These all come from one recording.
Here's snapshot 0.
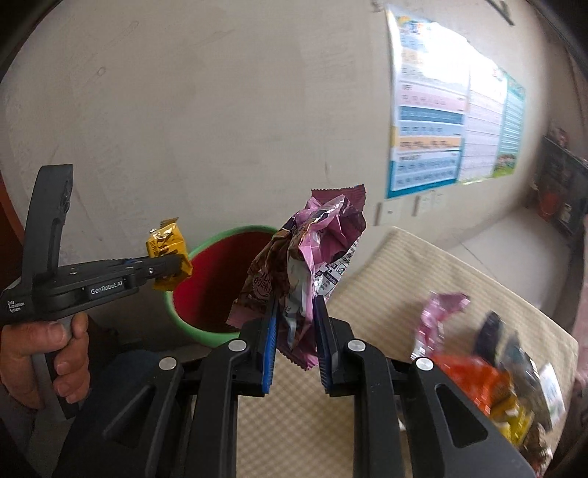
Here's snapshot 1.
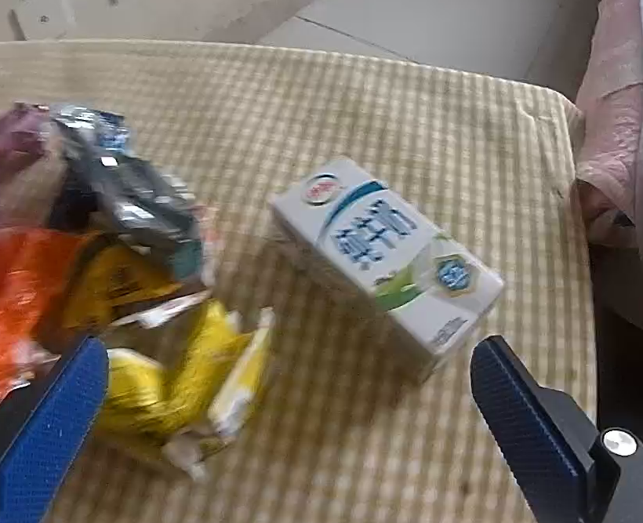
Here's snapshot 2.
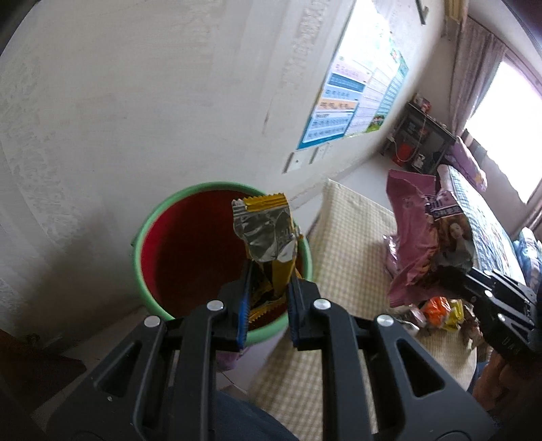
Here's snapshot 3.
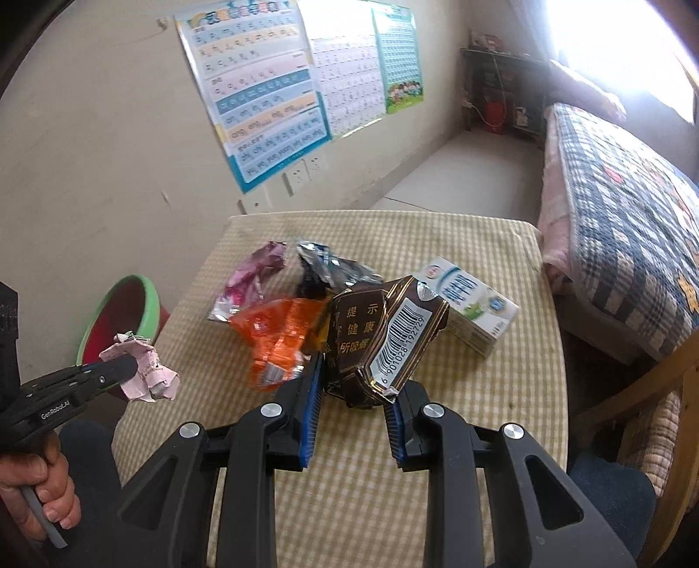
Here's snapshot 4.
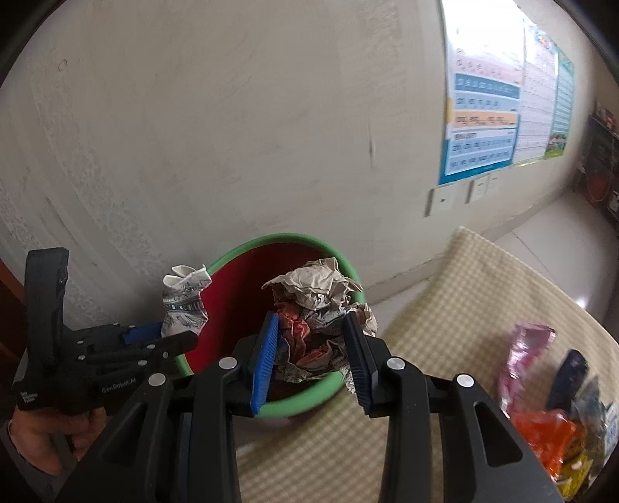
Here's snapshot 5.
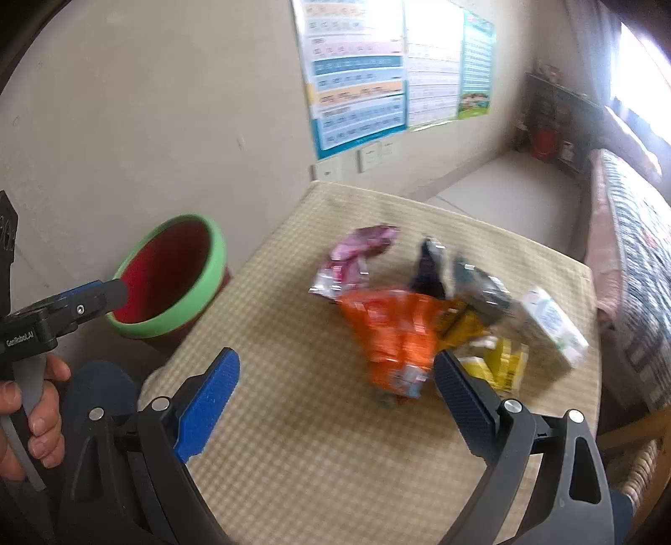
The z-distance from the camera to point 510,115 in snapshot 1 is 31.6 cm.
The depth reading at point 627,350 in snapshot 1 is 39.3 cm.
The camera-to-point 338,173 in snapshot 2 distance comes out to 129.5 cm.
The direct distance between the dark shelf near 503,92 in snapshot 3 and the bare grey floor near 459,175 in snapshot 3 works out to 111.5 cm.
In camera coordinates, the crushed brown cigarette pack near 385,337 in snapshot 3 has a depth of 9.2 cm.
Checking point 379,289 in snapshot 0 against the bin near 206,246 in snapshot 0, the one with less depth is point 379,289 in snapshot 0.
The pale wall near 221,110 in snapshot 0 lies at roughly 36.2 cm from the camera.
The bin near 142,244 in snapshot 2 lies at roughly 23.5 cm from the camera.
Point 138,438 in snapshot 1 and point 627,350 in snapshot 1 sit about 42.6 cm from each other.
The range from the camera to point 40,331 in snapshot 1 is 19.1 cm.
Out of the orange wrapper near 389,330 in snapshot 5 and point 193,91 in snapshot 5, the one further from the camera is point 193,91 in snapshot 5.
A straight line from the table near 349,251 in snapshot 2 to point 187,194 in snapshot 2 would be 29.2 cm long.
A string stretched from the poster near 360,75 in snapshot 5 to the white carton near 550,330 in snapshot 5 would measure 73.2 cm.
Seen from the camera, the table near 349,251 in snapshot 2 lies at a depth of 35.1 cm.
